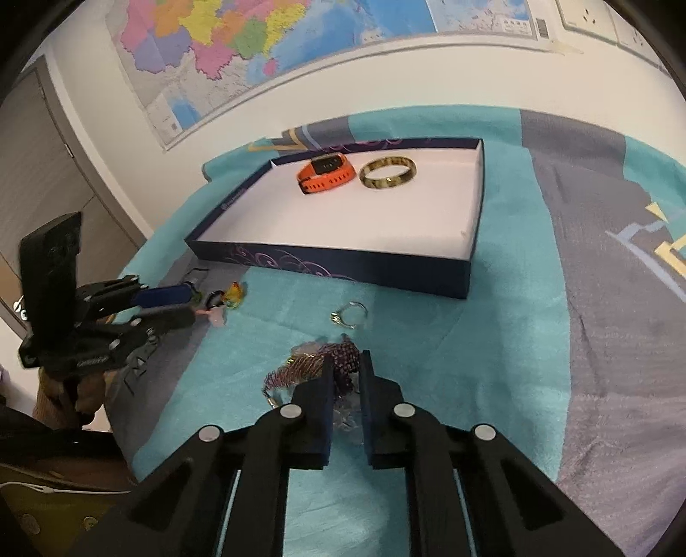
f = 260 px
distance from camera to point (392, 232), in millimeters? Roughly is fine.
200 mm
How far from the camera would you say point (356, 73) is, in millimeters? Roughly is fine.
285 mm
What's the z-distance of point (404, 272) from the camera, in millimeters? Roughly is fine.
148 mm
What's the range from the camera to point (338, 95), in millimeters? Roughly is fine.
327 mm
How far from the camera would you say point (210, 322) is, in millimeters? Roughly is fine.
206 mm
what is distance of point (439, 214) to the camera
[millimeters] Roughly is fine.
196 mm
